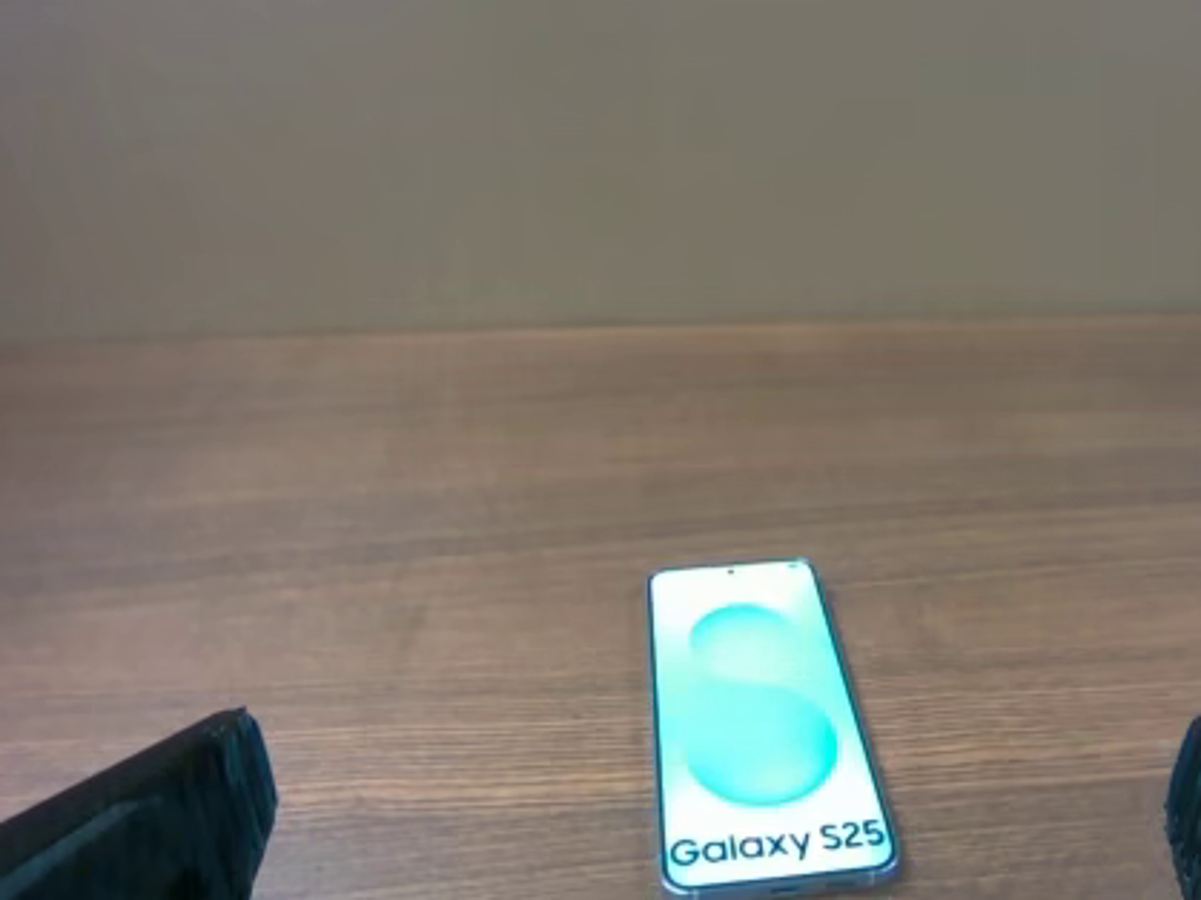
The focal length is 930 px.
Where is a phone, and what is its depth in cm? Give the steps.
Position in the image: (775, 821)
Opposite edges: (657, 739), (860, 723)
Span in pixels = √((860 - 657)² + (739 - 723)²) = 204 px
Actual span ≈ 6.8 cm
Distance = focal length · actual span / span in pixels = 930 · 6.8 / 204 = 31.0 cm
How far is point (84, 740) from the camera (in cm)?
31.4
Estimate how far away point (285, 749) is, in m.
0.31
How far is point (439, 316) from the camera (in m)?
0.61
